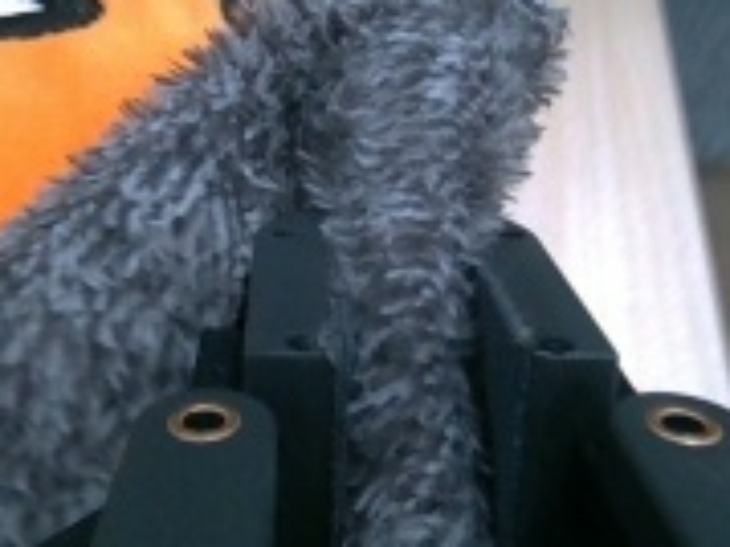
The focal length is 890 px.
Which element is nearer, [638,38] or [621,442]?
[621,442]

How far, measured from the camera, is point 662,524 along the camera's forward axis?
2.54 inches

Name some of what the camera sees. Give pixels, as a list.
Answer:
- cloth [405, 55]

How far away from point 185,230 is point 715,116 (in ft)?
3.850

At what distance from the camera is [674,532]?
0.207 ft

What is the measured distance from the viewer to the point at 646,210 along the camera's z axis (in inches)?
8.93

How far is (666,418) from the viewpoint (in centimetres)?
7.6

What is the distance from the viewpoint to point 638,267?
217mm

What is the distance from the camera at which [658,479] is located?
0.068 m

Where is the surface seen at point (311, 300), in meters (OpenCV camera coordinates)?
(-0.005, 0.002, 0.083)

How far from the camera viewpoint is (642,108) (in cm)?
24.7

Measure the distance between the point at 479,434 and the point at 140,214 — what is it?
40 millimetres

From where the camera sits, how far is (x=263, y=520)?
0.061 meters

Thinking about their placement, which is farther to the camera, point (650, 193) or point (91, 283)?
point (650, 193)

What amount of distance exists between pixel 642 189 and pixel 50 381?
0.182 metres

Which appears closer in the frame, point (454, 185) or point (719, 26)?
point (454, 185)

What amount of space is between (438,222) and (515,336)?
18 millimetres

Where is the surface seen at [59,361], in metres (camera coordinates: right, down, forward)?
(-0.029, 0.008, 0.083)
